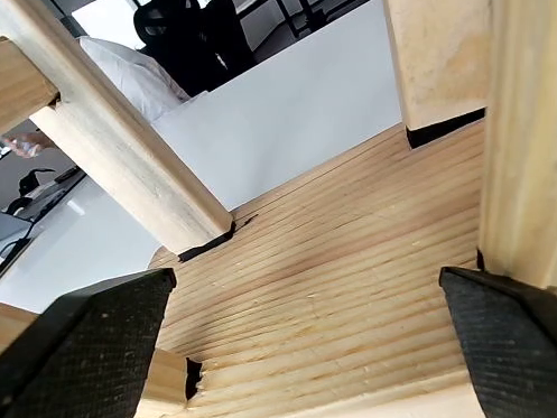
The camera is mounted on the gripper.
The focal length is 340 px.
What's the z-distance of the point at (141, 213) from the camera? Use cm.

roughly 19.4 centimeters

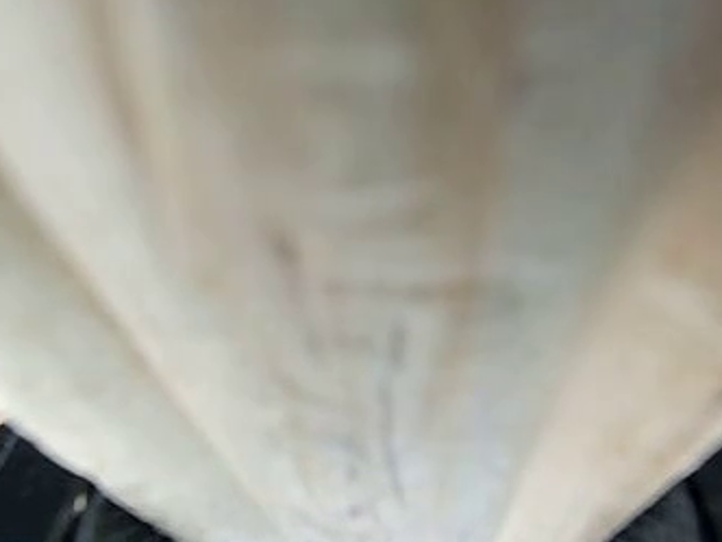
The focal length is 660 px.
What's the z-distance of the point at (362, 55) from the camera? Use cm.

roughly 3.6 centimeters

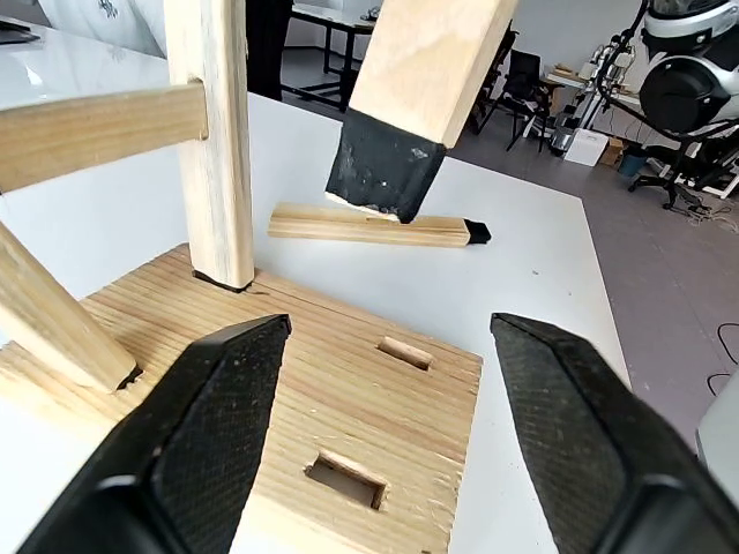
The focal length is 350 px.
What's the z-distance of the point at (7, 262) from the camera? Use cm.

roughly 11.4 centimeters

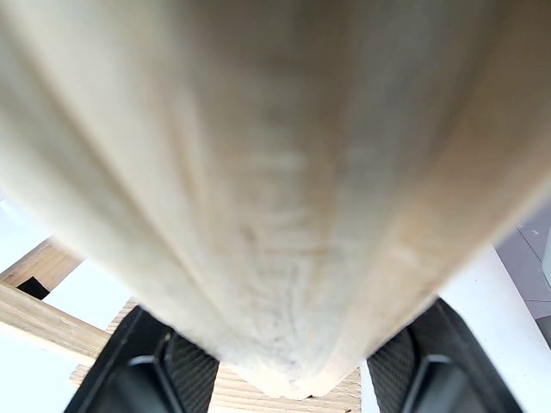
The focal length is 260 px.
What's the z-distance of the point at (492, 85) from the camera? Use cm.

roughly 3.3 centimeters

